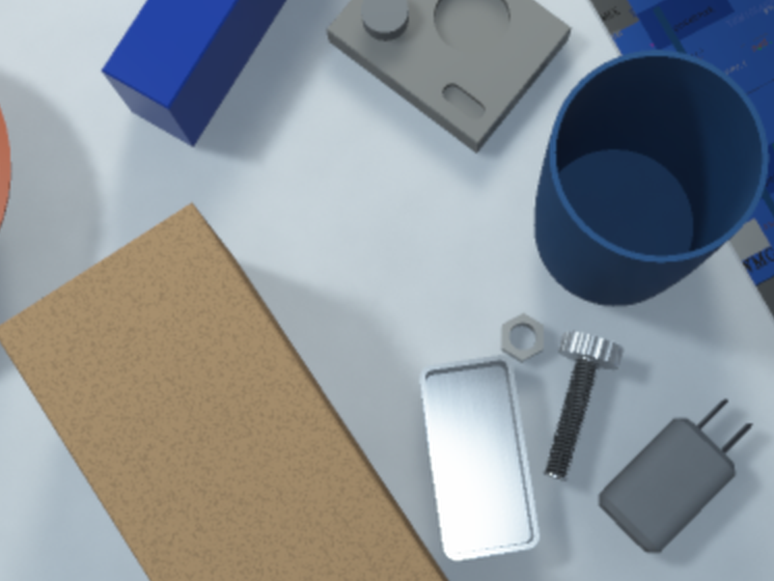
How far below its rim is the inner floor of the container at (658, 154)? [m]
Approximately 0.091 meters.
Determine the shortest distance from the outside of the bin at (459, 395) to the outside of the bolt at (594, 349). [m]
Approximately 0.005 meters.
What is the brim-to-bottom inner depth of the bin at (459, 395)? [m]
Approximately 0.017 meters.
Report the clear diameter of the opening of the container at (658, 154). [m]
Approximately 0.066 meters.
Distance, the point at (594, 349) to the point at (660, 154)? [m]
Approximately 0.084 meters.
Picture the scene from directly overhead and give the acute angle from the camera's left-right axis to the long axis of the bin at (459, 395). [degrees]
Approximately 82°.
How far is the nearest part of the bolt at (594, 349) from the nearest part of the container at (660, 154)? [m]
Approximately 0.015 meters.
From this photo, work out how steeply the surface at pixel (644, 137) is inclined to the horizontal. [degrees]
Approximately 87°.
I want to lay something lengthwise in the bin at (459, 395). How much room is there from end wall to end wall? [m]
Approximately 0.069 meters.
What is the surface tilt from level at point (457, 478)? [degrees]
Approximately 0°.
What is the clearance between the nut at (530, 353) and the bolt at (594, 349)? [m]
Approximately 0.006 meters.
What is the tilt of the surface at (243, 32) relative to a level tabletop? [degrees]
Approximately 90°.
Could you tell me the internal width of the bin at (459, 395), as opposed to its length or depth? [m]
Approximately 0.031 meters.
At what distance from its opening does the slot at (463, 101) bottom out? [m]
Approximately 0.003 meters.
